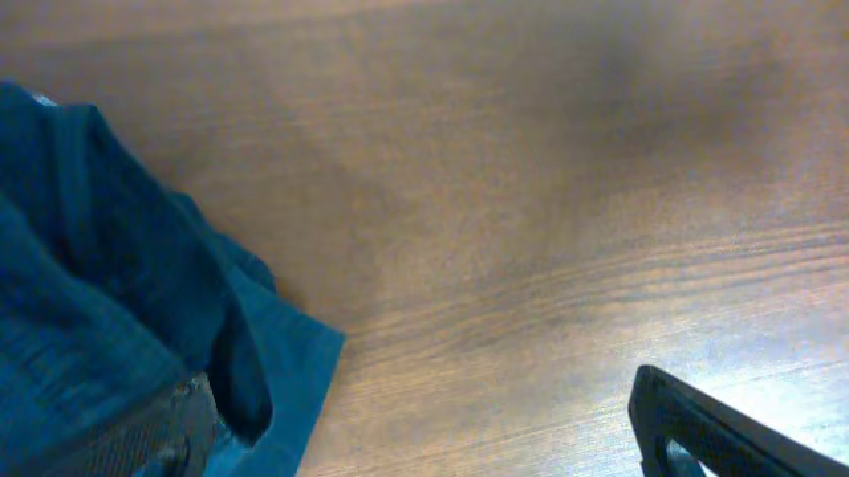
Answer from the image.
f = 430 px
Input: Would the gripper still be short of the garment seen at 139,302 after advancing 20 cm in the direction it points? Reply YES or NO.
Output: NO.
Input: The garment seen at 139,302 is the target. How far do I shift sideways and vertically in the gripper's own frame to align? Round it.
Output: Left by 13 cm, then down by 4 cm.
